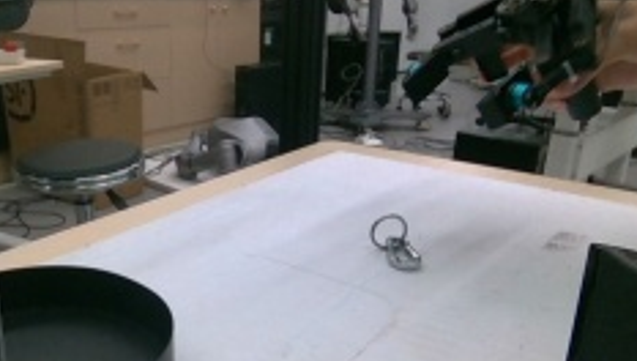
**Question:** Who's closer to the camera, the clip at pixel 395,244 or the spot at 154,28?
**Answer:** The clip at pixel 395,244.

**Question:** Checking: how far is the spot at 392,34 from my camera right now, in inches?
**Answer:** ~170.8 inches.

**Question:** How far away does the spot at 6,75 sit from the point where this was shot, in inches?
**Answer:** ~58.6 inches.

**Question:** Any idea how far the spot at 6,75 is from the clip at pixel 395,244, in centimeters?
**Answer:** ~138.6 centimeters.

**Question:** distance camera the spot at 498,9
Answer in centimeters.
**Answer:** ~46.5 centimeters.

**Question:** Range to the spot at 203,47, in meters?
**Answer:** ~3.479 meters.

